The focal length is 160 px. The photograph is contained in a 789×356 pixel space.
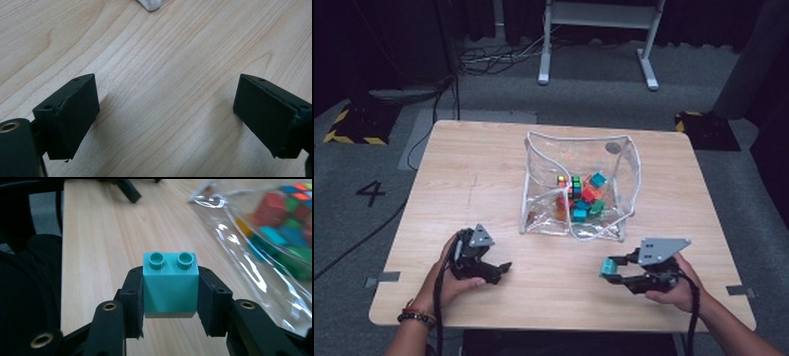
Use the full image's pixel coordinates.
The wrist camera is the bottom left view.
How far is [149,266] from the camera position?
0.09 m

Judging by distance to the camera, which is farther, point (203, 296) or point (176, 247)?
point (176, 247)

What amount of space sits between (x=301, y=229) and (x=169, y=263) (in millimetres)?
209

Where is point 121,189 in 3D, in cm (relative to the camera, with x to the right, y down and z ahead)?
(-5.8, -13.1, 26.7)

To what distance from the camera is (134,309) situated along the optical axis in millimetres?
71

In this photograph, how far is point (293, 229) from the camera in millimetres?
201

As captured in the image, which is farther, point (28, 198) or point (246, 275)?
point (28, 198)

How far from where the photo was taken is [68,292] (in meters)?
0.18

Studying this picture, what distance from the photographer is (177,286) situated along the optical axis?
9.0 centimetres

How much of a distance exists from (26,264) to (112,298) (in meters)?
0.18

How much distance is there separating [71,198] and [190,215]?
0.714ft

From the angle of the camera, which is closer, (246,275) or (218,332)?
(218,332)

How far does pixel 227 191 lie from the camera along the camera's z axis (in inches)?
11.97

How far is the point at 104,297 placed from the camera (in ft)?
0.58

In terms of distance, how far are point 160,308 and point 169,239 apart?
0.15 m

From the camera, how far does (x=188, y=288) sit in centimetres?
9.0

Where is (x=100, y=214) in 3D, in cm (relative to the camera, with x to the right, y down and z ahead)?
(-9.2, -8.7, 26.5)

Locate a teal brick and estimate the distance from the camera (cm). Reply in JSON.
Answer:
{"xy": [169, 286], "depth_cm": 9.0}
